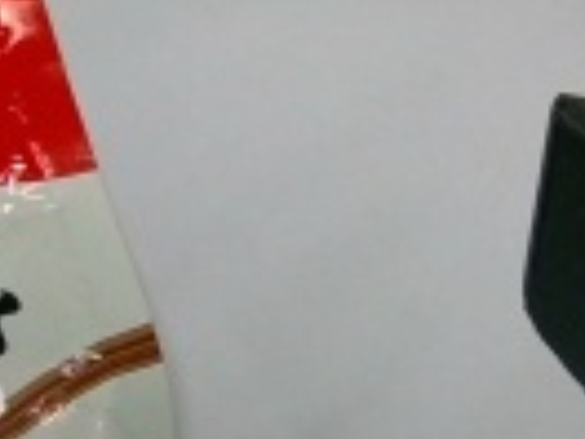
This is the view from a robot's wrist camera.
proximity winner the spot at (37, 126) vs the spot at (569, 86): The spot at (37, 126).
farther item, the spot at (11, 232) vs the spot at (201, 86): The spot at (201, 86).
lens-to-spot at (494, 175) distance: 19.5 cm.
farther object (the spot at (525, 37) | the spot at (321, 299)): The spot at (525, 37).
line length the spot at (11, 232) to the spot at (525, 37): 12.1 cm.
